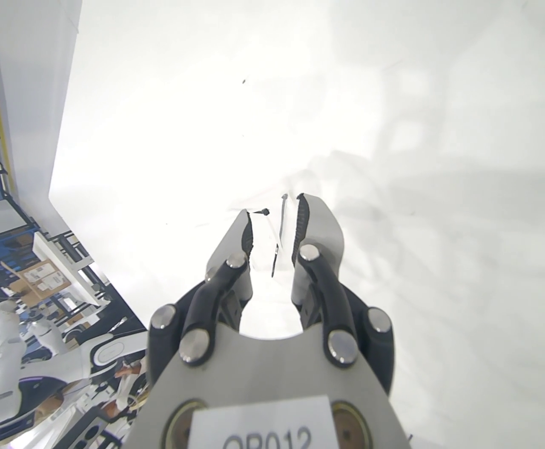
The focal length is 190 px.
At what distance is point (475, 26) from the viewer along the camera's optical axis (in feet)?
0.265

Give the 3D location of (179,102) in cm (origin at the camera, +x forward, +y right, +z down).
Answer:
(17.2, -9.7, -9.9)

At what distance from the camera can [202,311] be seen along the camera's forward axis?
65 mm

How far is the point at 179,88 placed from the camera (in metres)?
0.165

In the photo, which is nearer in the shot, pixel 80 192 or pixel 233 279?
pixel 233 279

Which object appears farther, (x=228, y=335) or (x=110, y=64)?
(x=110, y=64)

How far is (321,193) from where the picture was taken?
0.497 feet

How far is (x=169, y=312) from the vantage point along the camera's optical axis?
2.71 inches

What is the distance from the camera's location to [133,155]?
241 mm

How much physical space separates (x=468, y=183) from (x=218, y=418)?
146 mm

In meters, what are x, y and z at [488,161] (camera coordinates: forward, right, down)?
(0.097, 0.104, -0.025)

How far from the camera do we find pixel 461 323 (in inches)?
5.47

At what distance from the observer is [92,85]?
21.2 centimetres

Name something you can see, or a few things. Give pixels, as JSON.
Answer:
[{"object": "zip tie", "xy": [281, 229]}]

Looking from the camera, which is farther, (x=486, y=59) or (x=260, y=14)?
(x=260, y=14)

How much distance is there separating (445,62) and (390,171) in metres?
0.056

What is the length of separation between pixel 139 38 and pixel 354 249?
25.5cm

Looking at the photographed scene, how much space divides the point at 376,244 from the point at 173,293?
0.427 m
